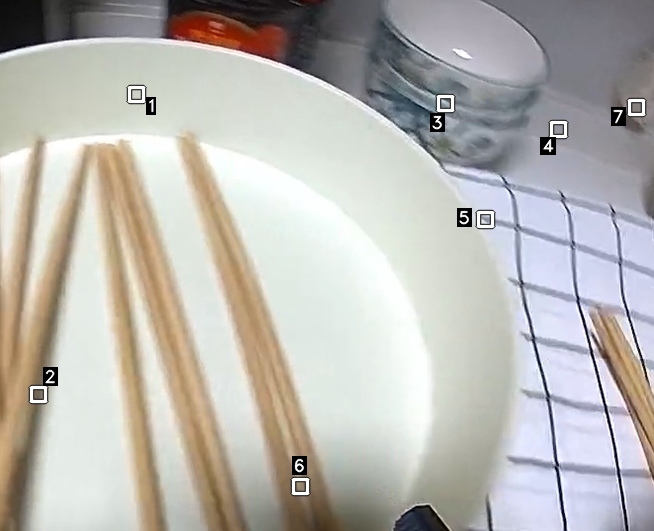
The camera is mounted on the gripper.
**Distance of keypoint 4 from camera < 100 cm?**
yes

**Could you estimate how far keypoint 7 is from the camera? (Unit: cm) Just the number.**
48.3

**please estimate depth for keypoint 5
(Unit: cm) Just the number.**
37.8

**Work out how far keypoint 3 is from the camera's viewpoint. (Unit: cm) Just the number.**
35.9

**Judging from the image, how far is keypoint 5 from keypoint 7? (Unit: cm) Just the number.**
24.0

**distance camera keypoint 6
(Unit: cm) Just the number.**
21.3

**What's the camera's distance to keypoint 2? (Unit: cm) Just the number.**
20.6

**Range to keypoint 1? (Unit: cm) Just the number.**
30.5

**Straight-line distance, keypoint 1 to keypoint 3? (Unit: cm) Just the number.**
18.1

